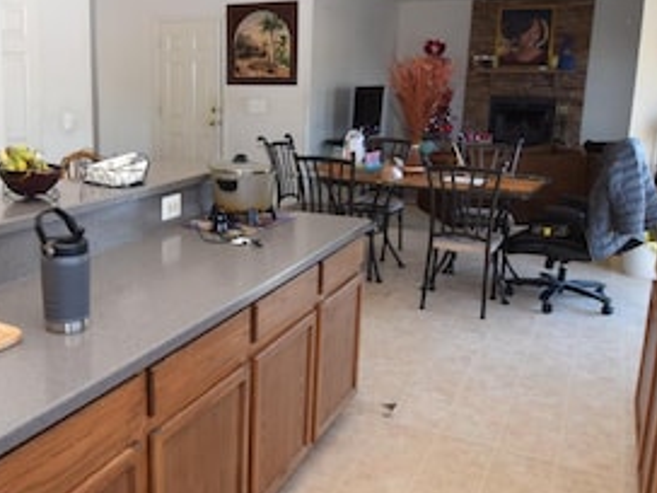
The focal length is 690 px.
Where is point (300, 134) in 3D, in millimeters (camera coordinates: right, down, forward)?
(-306, -1066, 6561)

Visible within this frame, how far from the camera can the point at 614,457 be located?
9.84 ft

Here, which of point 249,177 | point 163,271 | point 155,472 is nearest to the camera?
point 155,472

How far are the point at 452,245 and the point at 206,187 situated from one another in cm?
211

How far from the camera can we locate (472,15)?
31.7 feet

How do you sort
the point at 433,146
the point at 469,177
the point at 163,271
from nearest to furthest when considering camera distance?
1. the point at 163,271
2. the point at 469,177
3. the point at 433,146

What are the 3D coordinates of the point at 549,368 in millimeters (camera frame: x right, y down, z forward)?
(1052, 603, 3812)

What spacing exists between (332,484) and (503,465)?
0.69 metres

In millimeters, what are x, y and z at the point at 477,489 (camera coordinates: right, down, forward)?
(495, 864, 2684)

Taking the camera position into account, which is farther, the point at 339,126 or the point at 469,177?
the point at 339,126

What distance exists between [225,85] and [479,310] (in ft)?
11.2

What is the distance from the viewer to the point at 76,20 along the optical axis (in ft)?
14.1

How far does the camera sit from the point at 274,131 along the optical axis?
6642mm

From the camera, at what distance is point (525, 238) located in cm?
453

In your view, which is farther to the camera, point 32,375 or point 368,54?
point 368,54

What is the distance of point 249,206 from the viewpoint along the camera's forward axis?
2.49 metres

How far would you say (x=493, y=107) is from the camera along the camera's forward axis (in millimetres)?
9775

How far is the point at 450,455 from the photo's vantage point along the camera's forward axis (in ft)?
9.47

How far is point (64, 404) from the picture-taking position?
1206 millimetres

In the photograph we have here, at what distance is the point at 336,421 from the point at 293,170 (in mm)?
2794

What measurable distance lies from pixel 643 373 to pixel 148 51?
5457mm

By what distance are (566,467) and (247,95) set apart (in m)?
4.67

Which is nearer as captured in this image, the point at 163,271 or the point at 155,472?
the point at 155,472
